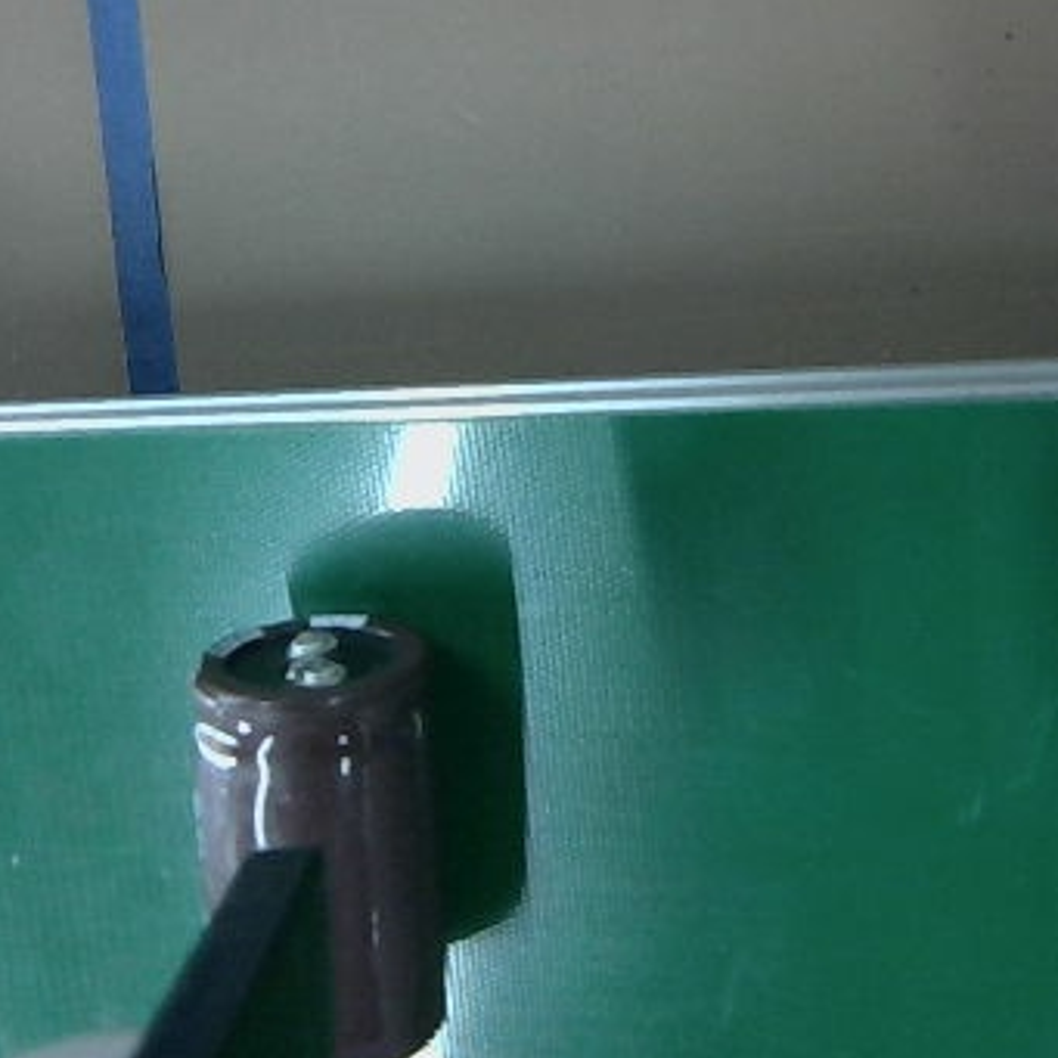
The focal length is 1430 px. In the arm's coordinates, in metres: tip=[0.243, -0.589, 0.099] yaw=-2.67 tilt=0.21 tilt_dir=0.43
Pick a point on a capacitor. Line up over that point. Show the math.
Capacitor: at (311, 705)
Going straight down, the gripper lands at: (784, 760)
Error right in the image ≈ -0.058 m
Error up in the image ≈ 0.012 m
Image right, in the arm's axes = (cos(yaw), sin(yaw)) = (cos(-2.67), sin(-2.67)) = (-0.891, -0.454)
Image up, in the arm's axes = (-sin(yaw), cos(yaw)) = (0.454, -0.891)
Move = error right · image right + error up · image up = -0.058 · (-0.891, -0.454) + 0.012 · (0.454, -0.891) = (0.057, 0.016) m
Target = tip + move = (0.243, -0.589) + (0.057, 0.016) = (0.300, -0.573) m
Distance to move = √(0.057² + 0.016²) = 0.059 m
Lined up before the move (within 0.02 m)? 0.059 ≥ 0.02, so no
